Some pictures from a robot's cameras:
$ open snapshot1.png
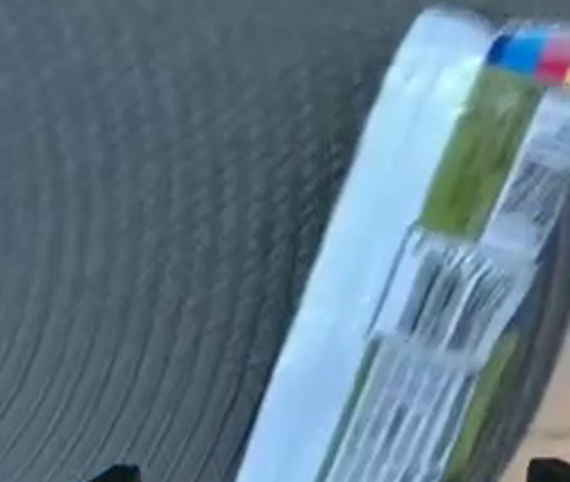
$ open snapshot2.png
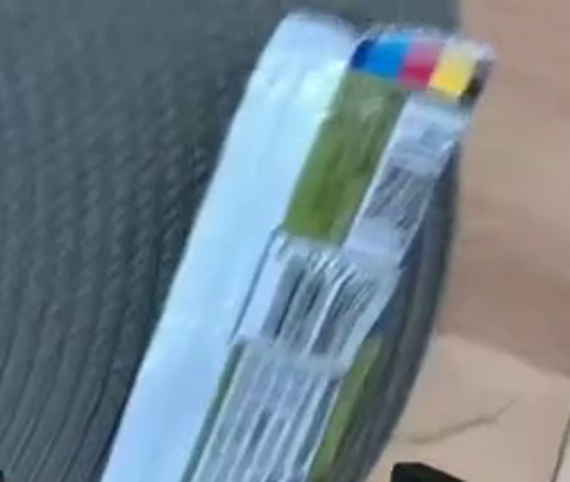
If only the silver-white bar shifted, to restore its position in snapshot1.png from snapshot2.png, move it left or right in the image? Right
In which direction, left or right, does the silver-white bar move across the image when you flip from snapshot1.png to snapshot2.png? Left
